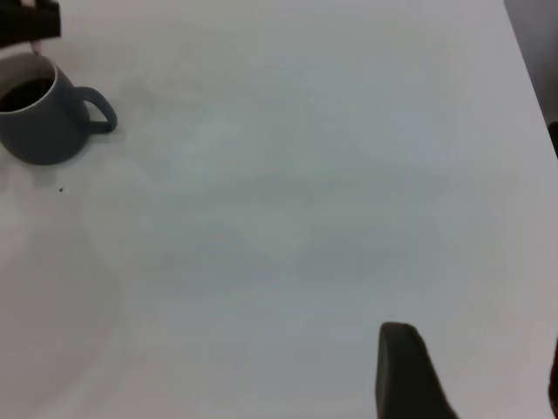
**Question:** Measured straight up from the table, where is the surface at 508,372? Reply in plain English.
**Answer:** It's 0.0 centimeters up.

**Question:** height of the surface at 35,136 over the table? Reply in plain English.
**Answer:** It's 4.5 centimeters up.

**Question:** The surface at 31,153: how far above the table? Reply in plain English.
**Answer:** Its height is 2.0 centimeters.

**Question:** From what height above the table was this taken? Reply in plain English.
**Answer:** The camera is at 46.6 centimeters.

